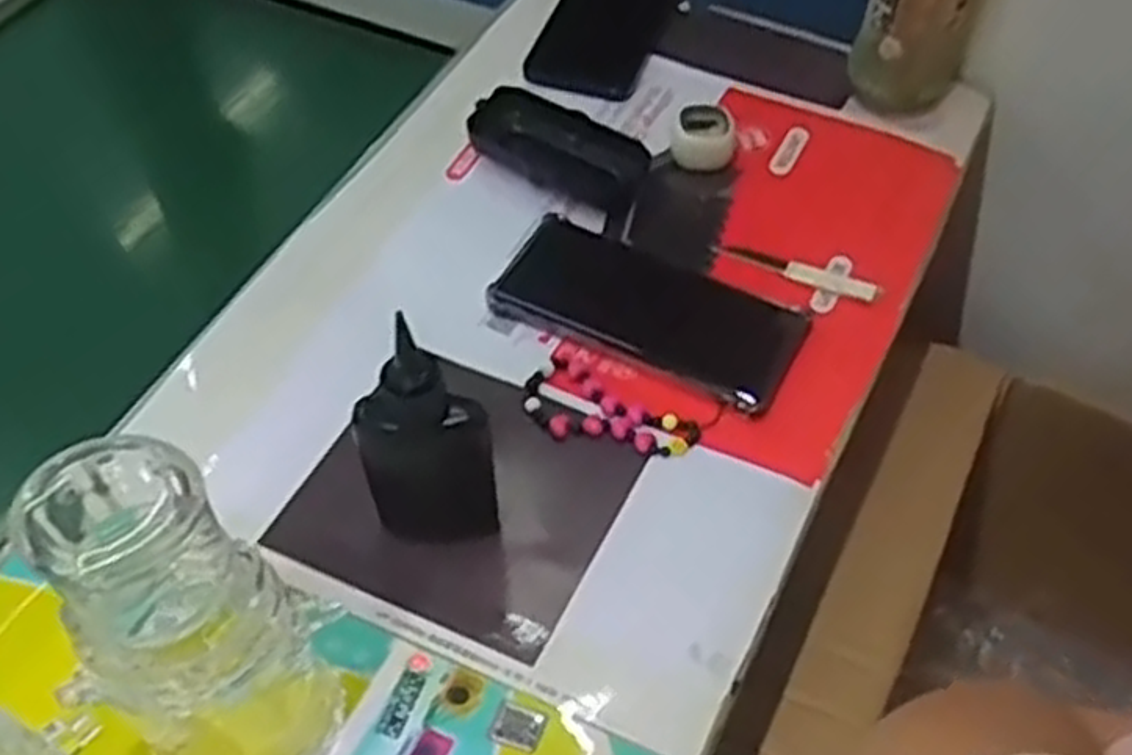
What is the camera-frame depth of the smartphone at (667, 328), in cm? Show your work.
Opposite edges: (512, 258), (789, 370)
True size across the line of sight ≈ 16.5 cm
Size in pixels = √((789 - 512)² + (370 - 258)²) = 299 px
Focal length ≈ 1070 px
Depth = focal length · true size / size in pixels = 1070 · 16.5 / 299 = 59.0 cm
